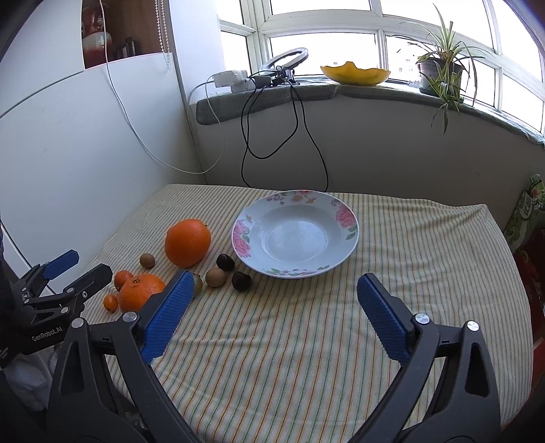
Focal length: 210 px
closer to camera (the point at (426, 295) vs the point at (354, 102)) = point at (426, 295)
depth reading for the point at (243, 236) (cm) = 29
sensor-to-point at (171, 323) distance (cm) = 8
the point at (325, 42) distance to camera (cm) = 86
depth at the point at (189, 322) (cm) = 21
